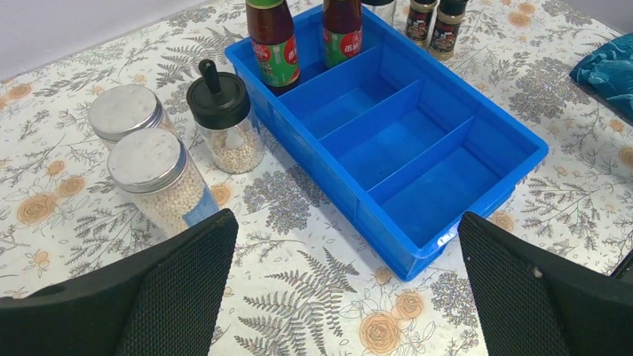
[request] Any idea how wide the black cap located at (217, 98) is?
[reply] 6.6 cm
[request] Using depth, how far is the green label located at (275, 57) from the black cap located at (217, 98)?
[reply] 9.9 cm
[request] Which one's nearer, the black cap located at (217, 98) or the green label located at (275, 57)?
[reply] the black cap
